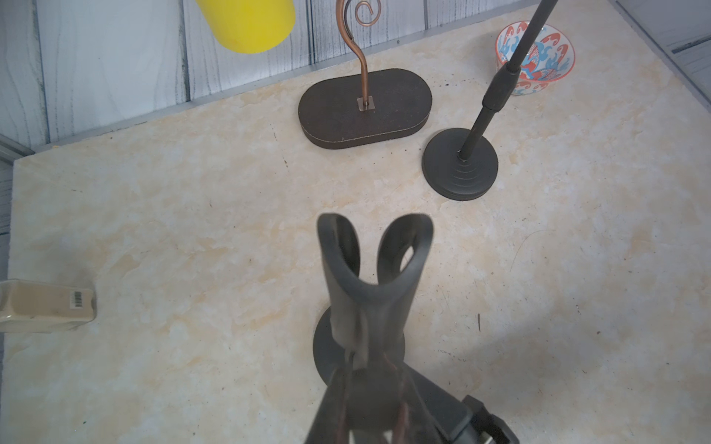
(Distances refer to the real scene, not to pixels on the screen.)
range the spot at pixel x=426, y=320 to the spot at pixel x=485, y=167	228 millimeters
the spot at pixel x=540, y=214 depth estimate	367 millimeters
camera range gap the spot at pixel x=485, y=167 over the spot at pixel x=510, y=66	129 millimeters
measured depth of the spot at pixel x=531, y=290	335 millimeters
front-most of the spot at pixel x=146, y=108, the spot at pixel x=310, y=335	the spot at pixel x=310, y=335
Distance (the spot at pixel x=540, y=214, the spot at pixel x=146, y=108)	642 millimeters
